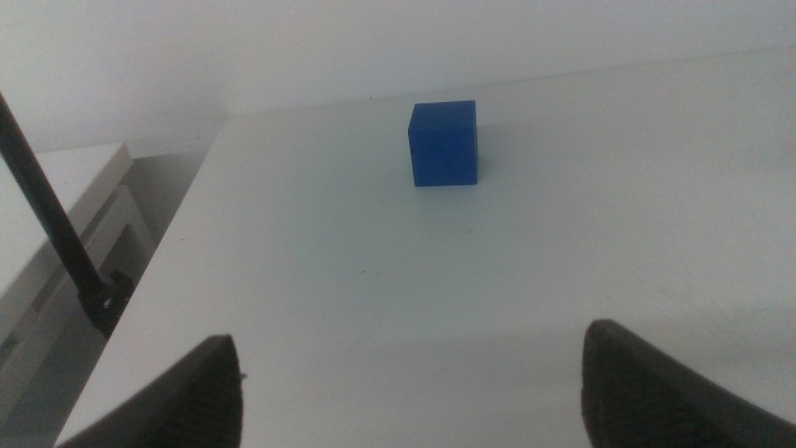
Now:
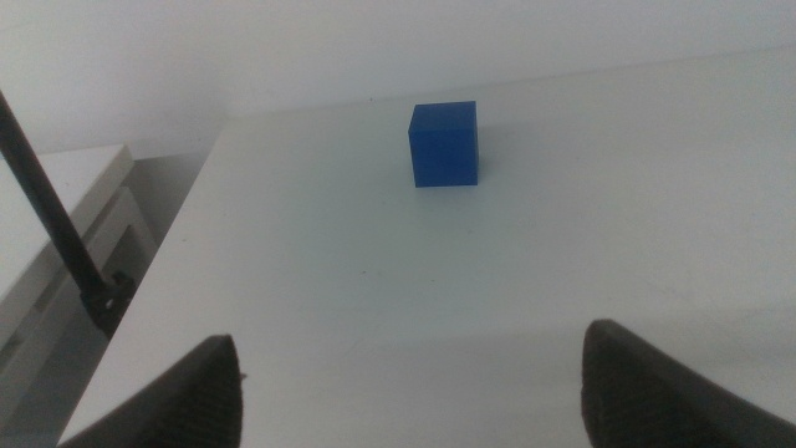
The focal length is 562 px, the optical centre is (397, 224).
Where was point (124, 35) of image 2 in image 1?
[123, 33]
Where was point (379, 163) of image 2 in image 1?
[379, 162]
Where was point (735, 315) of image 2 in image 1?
[735, 315]
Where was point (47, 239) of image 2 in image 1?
[45, 238]
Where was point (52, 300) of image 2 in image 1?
[50, 299]
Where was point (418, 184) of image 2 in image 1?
[417, 184]
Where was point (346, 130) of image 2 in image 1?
[345, 129]
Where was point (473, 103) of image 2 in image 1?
[472, 103]
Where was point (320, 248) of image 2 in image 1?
[319, 247]
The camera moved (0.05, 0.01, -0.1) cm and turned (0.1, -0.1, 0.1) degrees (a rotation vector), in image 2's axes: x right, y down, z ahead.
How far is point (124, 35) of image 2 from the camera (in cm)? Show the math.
Same point in image 1: (123, 33)
Lens distortion: small
Corrected for the turn = (123, 33) rotated by (-0.1, 0.1, -0.1) degrees = (124, 35)
Shift in x = 124 − 124 = 0 px, too small to triangulate
Depth ≈ 56.9 cm
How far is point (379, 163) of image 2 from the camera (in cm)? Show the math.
Same point in image 1: (379, 162)
Lens distortion: small
Corrected for the turn = (379, 162) rotated by (-0.1, 0.1, -0.1) degrees = (380, 163)
Shift in x = 380 − 379 = 1 px, too small to triangulate
Depth ≈ 48.4 cm
